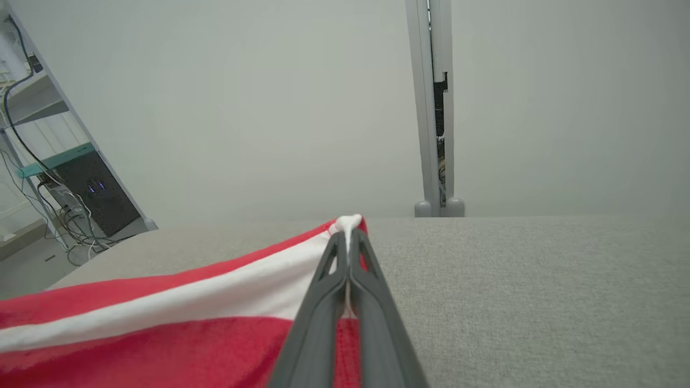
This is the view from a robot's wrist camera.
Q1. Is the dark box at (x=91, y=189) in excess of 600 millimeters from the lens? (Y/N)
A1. Y

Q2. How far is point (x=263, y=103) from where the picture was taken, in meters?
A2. ~0.604 meters

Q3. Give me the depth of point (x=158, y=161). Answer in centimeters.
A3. ~77.8 centimeters

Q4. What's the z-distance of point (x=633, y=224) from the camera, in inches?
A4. ~10.3 inches

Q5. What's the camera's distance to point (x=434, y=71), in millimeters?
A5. ~498 millimeters

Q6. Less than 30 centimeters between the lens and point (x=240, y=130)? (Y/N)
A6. N

